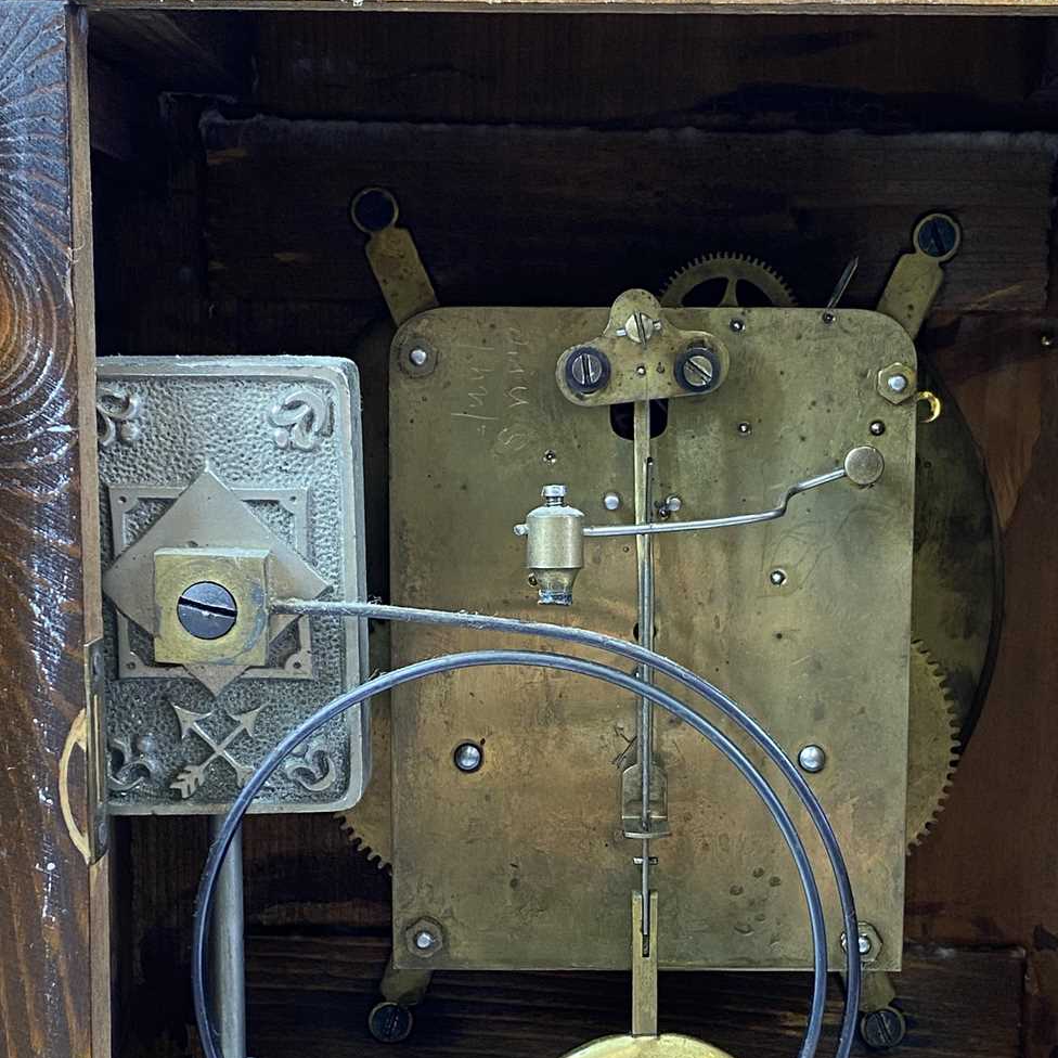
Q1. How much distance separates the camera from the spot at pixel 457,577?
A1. 0.57 m

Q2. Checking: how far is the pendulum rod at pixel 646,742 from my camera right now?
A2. 0.55 m

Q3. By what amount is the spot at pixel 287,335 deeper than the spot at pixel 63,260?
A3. 0.13 m

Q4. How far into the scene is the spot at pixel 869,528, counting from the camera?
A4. 0.56 m

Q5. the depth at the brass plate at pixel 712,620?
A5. 0.56 m

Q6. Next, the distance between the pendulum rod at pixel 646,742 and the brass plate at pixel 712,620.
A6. 0.03 m

